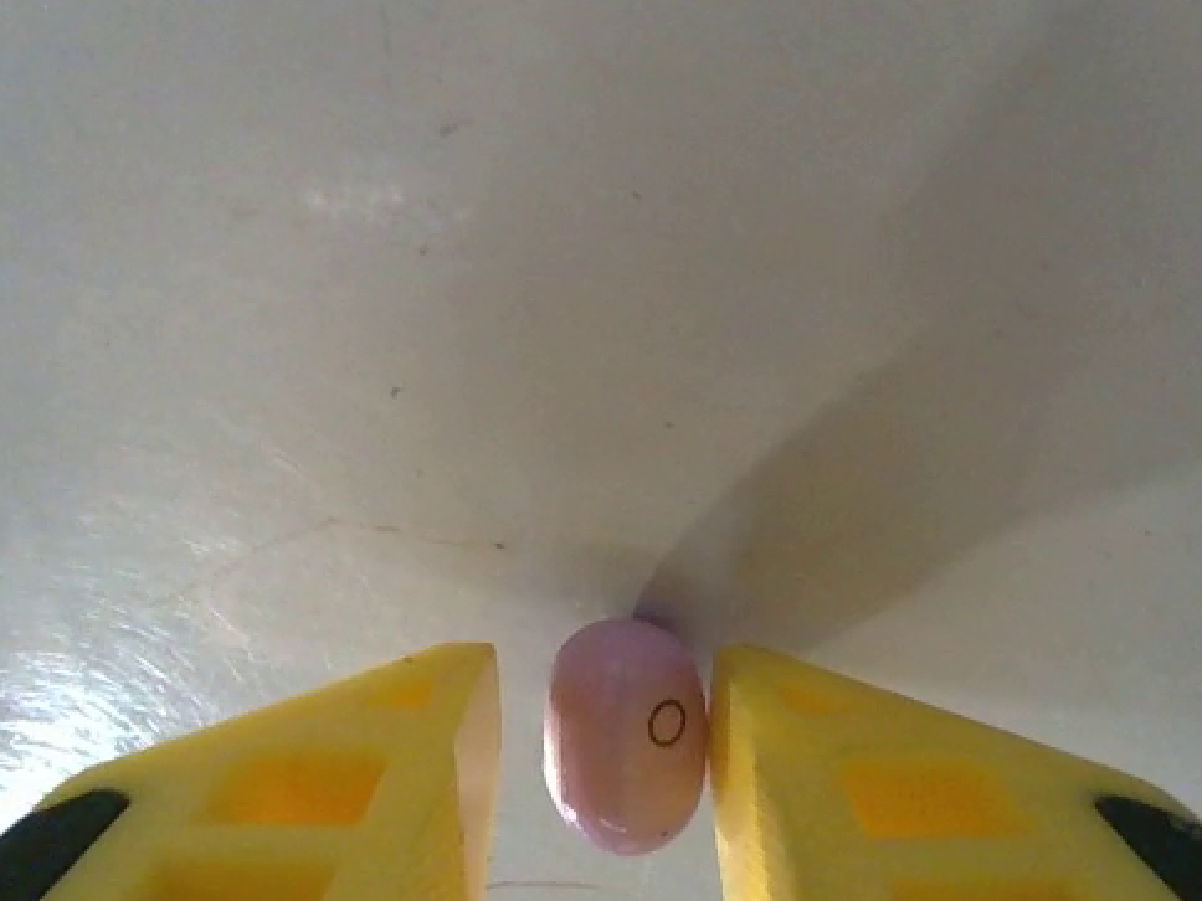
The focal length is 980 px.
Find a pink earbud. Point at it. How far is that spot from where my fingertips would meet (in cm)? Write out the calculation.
Where the fingertips would meet: pixel (605, 692), depth ≈ 9.4 cm
Pink earbud: pixel (629, 735), depth ≈ 9.1 cm
Ahead = object depth - fingertip depth = 9.1 - 9.4 = -0.3 cm
Right of the fingertips ≈ 0.2 cm
Down from the fingertips ≈ 0.3 cm
Total distance = sqrt(ahead^2 + right^2 + down^2) = sqrt((-0.3)^2 + 0.2^2 + 0.3^2) = 0.5 cm
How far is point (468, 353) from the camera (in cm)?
8.6
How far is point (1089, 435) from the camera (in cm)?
7.6
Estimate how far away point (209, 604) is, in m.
0.11
